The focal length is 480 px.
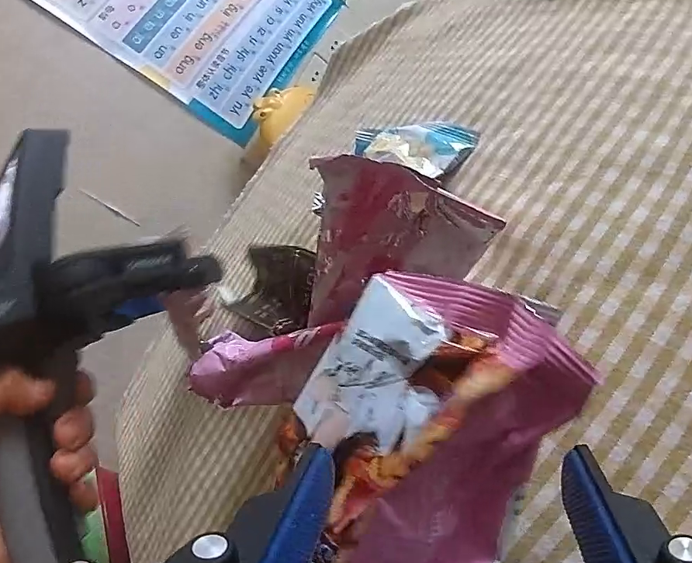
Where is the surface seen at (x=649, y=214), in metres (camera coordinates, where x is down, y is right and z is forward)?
(-0.026, 0.102, 0.139)

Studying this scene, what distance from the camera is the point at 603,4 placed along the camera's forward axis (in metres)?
0.213

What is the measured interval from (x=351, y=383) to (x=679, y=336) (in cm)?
9.5

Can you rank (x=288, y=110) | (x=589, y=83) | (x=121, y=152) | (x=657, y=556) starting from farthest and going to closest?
(x=288, y=110) → (x=121, y=152) → (x=589, y=83) → (x=657, y=556)

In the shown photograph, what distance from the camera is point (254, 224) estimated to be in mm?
389

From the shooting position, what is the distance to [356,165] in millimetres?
175

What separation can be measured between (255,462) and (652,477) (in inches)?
7.68

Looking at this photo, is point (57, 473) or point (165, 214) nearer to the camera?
point (57, 473)

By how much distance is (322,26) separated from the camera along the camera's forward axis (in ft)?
2.769

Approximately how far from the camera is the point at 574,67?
204 millimetres

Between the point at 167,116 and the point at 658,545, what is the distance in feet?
2.546

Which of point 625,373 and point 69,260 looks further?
point 69,260

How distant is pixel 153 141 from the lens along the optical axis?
26.64 inches

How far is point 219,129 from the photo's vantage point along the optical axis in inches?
29.17

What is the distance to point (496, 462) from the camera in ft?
0.336

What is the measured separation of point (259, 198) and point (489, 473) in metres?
0.348

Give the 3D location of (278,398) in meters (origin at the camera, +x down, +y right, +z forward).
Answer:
(0.050, -0.030, 0.201)

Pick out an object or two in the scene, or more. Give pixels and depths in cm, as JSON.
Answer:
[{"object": "large pink snack bag", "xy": [447, 498], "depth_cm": 10.3}, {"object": "small blue-and-white foil packet", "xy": [418, 143], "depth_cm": 23.3}, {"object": "white crumpled paper", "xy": [368, 365], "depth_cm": 11.3}, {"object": "dark wrapper", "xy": [278, 283], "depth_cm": 26.8}]
